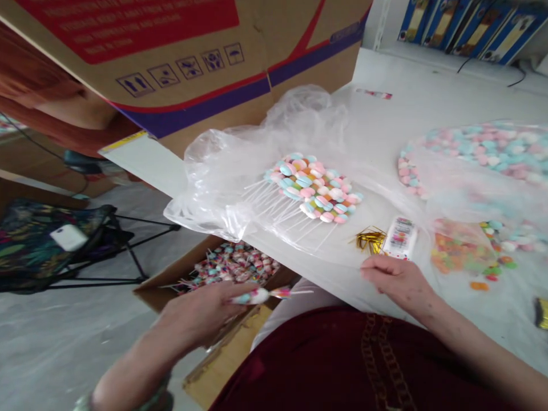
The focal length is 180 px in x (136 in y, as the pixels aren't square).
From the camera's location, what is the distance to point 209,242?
76.5cm

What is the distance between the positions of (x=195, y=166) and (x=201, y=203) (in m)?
0.101

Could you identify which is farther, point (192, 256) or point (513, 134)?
point (192, 256)

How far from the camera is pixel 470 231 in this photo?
237 mm

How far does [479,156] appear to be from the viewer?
0.278 m

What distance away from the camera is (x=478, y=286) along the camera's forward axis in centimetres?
23.5

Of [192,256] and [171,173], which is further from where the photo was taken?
[192,256]

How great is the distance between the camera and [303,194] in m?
0.360

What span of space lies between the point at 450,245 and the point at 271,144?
476 millimetres

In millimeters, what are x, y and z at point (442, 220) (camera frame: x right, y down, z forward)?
(302, 38, 260)

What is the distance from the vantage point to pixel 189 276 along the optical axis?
782 mm

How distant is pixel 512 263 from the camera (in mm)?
228

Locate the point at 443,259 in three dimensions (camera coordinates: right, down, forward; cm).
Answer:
(31.3, 14.0, 26.8)

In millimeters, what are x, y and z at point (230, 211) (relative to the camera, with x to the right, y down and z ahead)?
(-67, 14, 348)

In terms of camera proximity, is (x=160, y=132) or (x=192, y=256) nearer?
(x=160, y=132)

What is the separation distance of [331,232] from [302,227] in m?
0.062

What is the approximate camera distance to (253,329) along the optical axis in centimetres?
46.0

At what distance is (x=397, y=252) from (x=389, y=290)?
0.491ft

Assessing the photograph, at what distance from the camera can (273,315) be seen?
15.67 inches

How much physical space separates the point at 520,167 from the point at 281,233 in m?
0.519

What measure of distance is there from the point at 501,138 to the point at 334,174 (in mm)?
376
